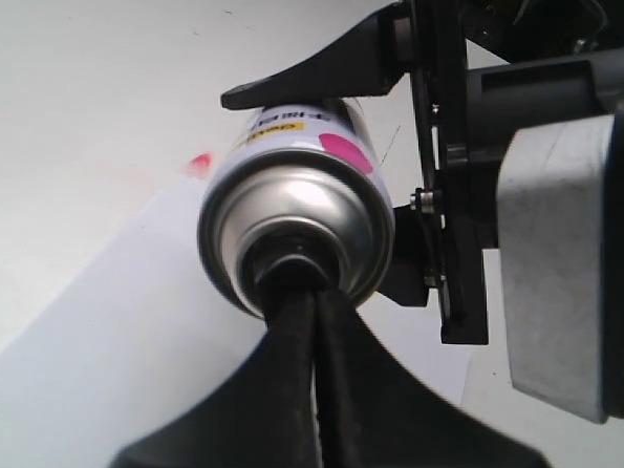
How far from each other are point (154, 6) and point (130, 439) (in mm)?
392

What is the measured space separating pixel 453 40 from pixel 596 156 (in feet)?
0.180

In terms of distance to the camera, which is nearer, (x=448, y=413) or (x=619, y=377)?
(x=448, y=413)

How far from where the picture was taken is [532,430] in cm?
33.8

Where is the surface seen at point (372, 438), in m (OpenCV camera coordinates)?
(0.007, 0.024, 0.061)

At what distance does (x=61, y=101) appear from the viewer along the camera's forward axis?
362 millimetres

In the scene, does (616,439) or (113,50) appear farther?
(113,50)

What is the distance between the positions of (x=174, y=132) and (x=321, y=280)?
11.71 inches

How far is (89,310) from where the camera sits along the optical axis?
27.3cm

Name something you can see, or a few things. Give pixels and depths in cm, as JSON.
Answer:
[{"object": "silver can", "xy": [293, 193], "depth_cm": 13.2}, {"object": "black nozzle", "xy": [282, 266], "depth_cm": 12.0}]

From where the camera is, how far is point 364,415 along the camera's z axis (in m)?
0.068

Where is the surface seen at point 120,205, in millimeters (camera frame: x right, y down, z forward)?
(-120, -18, 325)

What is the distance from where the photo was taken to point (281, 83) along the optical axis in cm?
17.5

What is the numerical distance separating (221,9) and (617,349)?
0.496 m

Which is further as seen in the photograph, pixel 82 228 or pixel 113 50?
pixel 113 50

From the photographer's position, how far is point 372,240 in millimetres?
144

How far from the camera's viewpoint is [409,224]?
199mm

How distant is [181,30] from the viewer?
1.545 feet
